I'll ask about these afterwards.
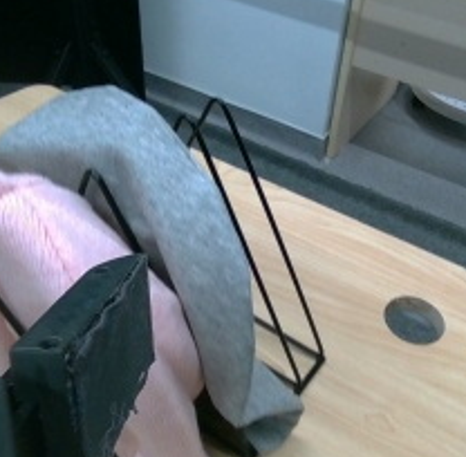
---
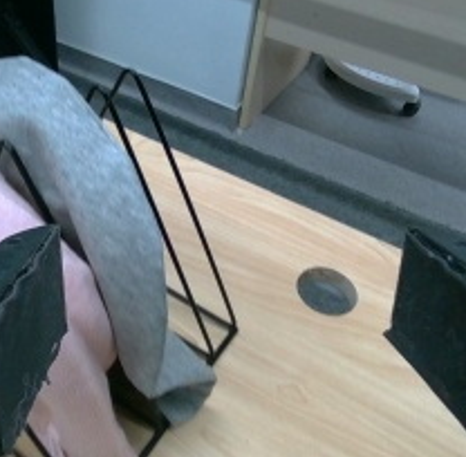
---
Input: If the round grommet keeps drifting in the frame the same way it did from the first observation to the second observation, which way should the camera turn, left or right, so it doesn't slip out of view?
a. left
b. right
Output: a
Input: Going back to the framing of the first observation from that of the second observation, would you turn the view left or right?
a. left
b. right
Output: a
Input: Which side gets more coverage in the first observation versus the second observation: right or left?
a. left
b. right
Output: a
